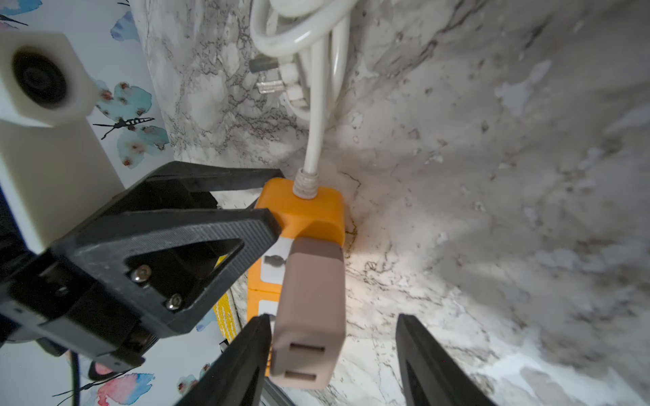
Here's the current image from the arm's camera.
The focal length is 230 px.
<question>So how far away from us is the spot at (546, 203) in this picture?
[A] 0.9 in [B] 3.0 in [C] 1.6 in [D] 0.5 in</question>
<answer>B</answer>
<question>Need the farther of the seated plug at (310, 298) and the spot at (458, 335) from the camera.
[A] the spot at (458, 335) [B] the seated plug at (310, 298)</question>
<answer>A</answer>
<question>depth check: the orange socket at (302, 211) vs the spot at (245, 129), which is farther
[A] the orange socket at (302, 211) [B] the spot at (245, 129)</question>
<answer>B</answer>
<question>the depth at the spot at (394, 87)?
[A] 8.4 in [B] 4.0 in</question>
<answer>B</answer>
<question>The spot at (388, 371) or the spot at (578, 126): which one is farther away from the camera?
[A] the spot at (578, 126) [B] the spot at (388, 371)</question>
<answer>B</answer>
<question>What's the distance from my viewpoint to the spot at (175, 306)?
[A] 2.3 in [B] 4.4 in [C] 8.3 in [D] 15.9 in</question>
<answer>B</answer>
<question>How much distance lies between the orange socket at (302, 211) and the spot at (394, 87), point to point?
[A] 2.7 in [B] 5.8 in</question>
<answer>A</answer>
